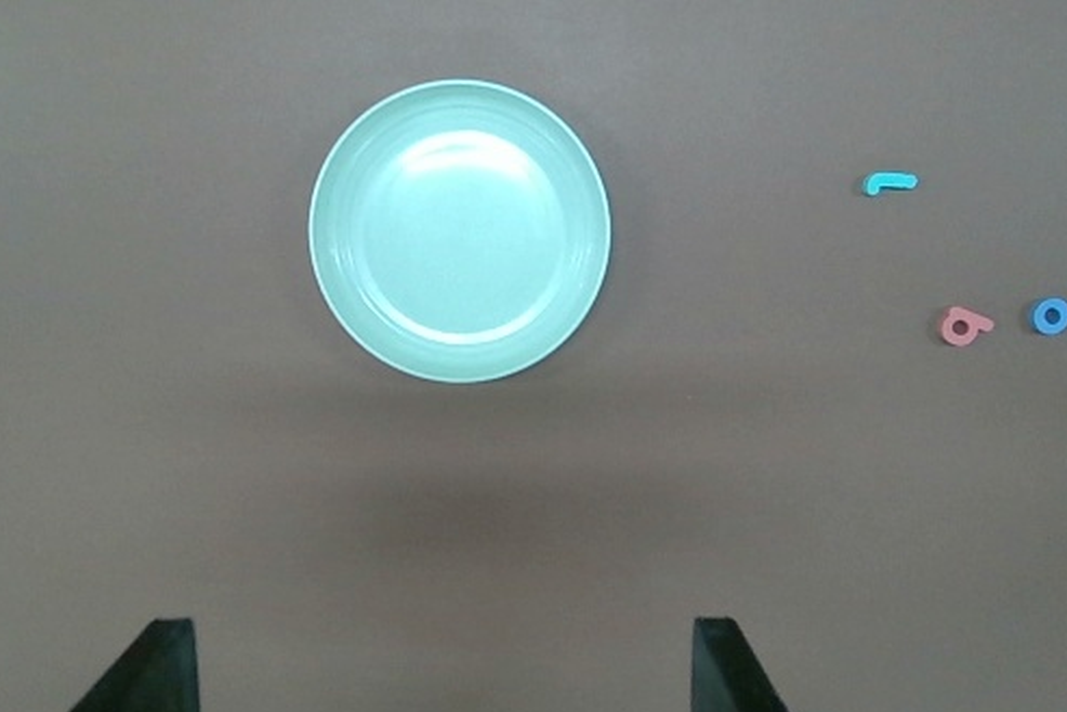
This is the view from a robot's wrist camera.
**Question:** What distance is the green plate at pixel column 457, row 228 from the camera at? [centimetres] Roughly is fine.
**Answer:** 57 cm

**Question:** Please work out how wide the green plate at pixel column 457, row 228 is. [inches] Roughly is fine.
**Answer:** 8 in

